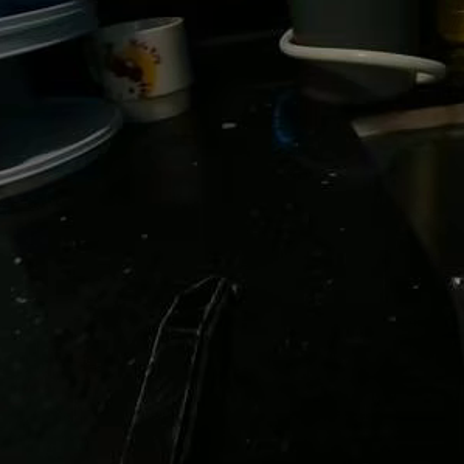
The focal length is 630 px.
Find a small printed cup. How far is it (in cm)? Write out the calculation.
Location: (138, 56)
Opposite edges: (100, 78), (189, 63)
Size in pixels = sqrt((189 - 100)^2 + (78 - 63)^2) = 90 px
Physical size ≈ 7.6 cm
Distance = focal length * physical size / size in pixels = 630 * 7.6 / 90 = 53.2 cm
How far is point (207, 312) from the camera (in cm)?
9.0
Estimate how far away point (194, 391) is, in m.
0.075
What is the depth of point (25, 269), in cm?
33.3
